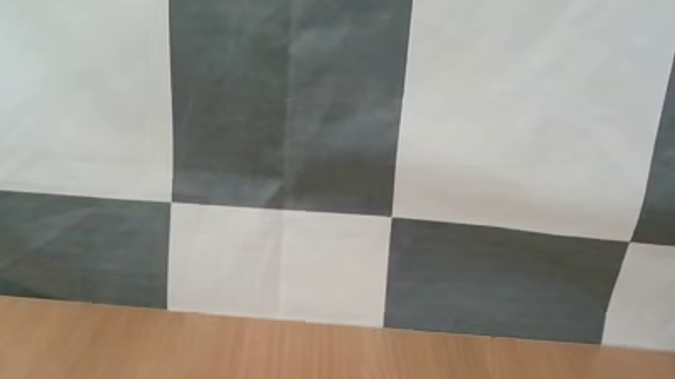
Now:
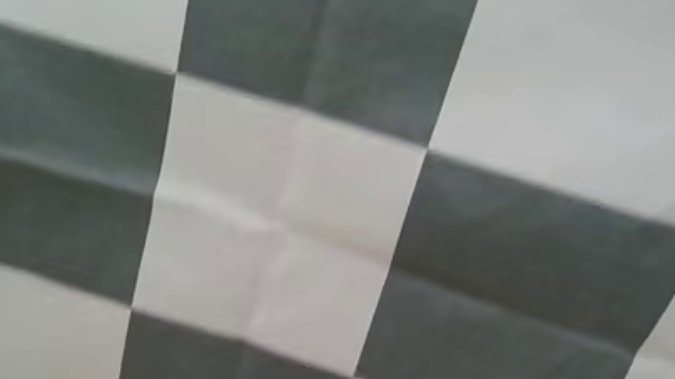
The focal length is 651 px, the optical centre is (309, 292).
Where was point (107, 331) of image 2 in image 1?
[147, 0]
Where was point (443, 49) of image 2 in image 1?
out of view
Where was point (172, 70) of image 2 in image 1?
out of view
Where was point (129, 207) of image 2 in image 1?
out of view
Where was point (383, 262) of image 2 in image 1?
out of view
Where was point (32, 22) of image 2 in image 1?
out of view
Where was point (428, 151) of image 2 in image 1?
out of view
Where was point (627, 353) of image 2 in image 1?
out of view
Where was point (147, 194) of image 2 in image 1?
out of view
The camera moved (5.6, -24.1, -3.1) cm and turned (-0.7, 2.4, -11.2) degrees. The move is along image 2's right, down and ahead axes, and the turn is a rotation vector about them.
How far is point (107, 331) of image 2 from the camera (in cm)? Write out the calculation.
In image 1: (147, 0)
Lens distortion: small
Without the rotation = (147, 0) rotated by (0.7, -2.4, 11.2) degrees = (179, -41)
Shift in y = -41 − 331 = -372 px
Pixels from centre = -41 − 292 = -333 px
Depth = (focal length × move down − pixels from centre × move ahead) ÷ shift = (651 × (-24.1) − (-333) × (-3.1)) ÷ (-372) = (-15689.1 − 1032.3) ÷ (-372) = -16721.4 ÷ (-372) = 45.0 cm
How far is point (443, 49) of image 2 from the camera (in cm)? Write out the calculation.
In image 1: out of view, so can't triangulate
Depth by eye ≈ 34.6 cm
